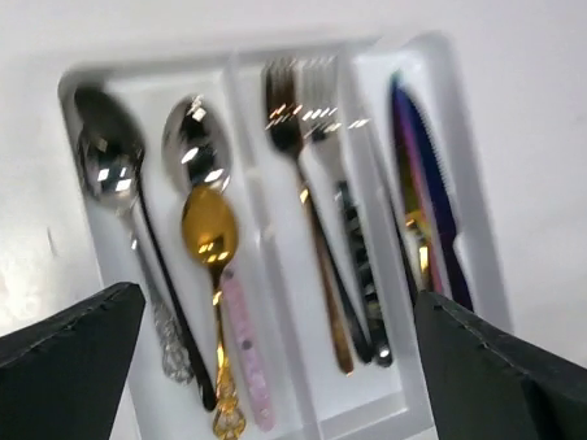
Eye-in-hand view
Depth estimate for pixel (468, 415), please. 4.0 inches
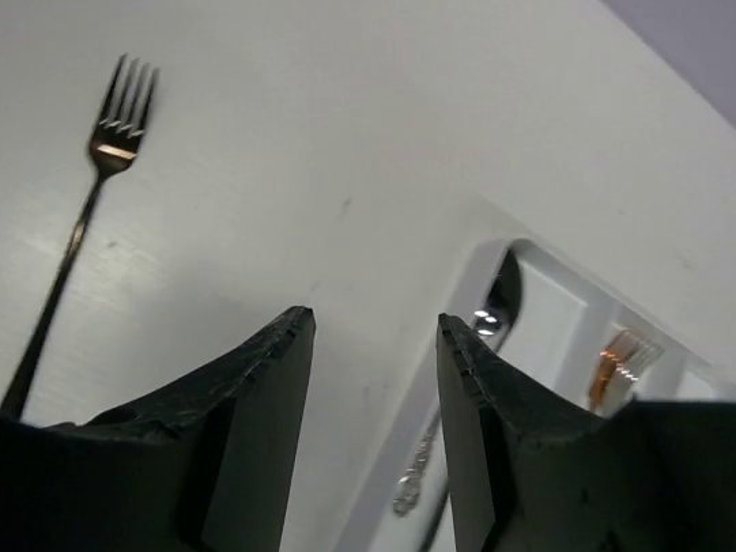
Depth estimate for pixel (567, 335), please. 15.1 inches
